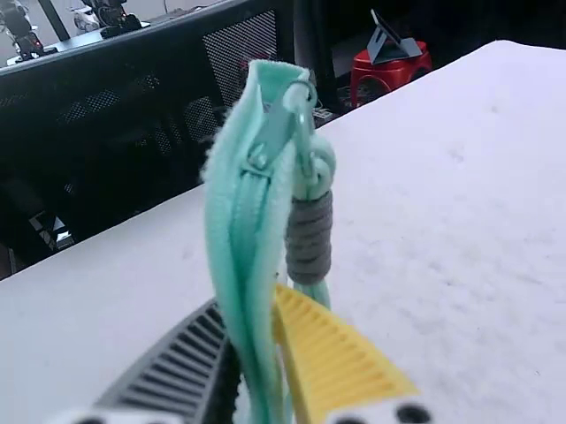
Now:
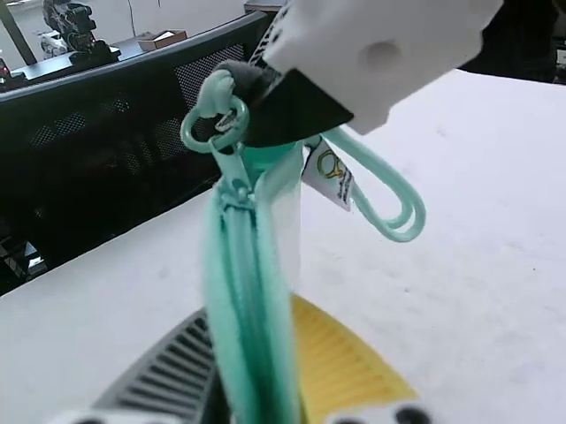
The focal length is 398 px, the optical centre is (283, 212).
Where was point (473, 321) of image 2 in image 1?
[527, 320]
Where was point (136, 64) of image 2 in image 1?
[165, 34]
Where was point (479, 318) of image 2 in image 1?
[534, 317]
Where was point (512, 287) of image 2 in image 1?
out of view
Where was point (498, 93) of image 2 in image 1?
[554, 70]
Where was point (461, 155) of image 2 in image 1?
[513, 136]
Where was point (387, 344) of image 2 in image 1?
[428, 341]
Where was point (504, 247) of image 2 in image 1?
out of view
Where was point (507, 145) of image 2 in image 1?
out of view
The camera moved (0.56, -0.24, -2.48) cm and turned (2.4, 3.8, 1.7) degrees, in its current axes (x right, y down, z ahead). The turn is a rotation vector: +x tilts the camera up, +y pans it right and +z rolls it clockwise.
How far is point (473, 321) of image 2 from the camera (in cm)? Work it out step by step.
Same point in image 1: (527, 320)
Lens distortion: small
Without the rotation = (527, 320) rotated by (-2.4, -3.8, -1.7) degrees = (498, 327)
Shift in x = 498 - 473 = 25 px
Pixels from centre = 498 - 283 = 215 px
Depth = (focal length * move right - pixels from centre * move ahead) / shift = (398 * 0.56 - 215 * (-2.48)) / 25 = (222.88 - (-533.2)) / 25 = 756.08 / 25 = 30.2 cm
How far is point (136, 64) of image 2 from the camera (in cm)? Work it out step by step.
Same point in image 1: (165, 34)
Lens distortion: small
Without the rotation = (165, 34) rotated by (-2.4, -3.8, -1.7) degrees = (133, 54)
Shift in y = 54 - 64 = -10 px
Pixels from centre = 54 - 212 = -158 px
Depth = (focal length * move down - pixels from centre * move ahead) / shift = (398 * (-0.24) - (-158) * (-2.48)) / (-10) = (-95.52 - 391.84) / (-10) = -487.36 / (-10) = 48.7 cm
